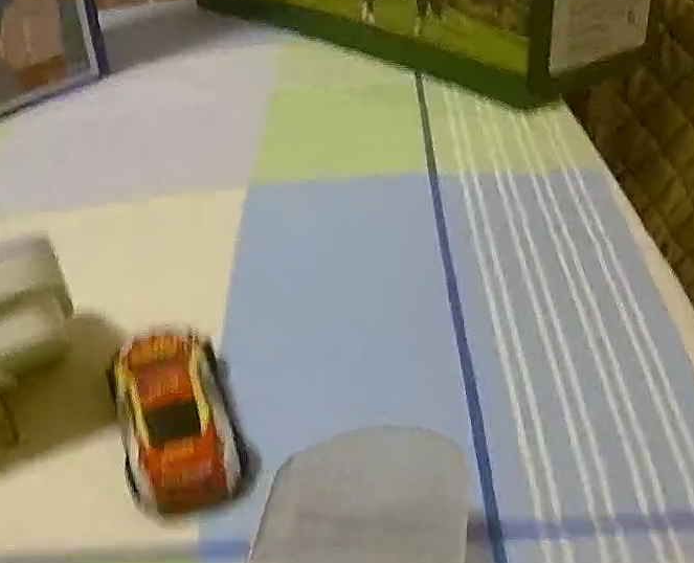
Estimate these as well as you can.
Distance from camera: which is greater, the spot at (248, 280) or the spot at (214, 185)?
The spot at (214, 185).
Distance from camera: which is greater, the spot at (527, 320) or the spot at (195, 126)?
The spot at (195, 126).
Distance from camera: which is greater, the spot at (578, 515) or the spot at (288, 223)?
The spot at (288, 223).
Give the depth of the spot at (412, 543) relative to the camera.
135 mm.
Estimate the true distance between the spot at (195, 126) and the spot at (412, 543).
281 mm.
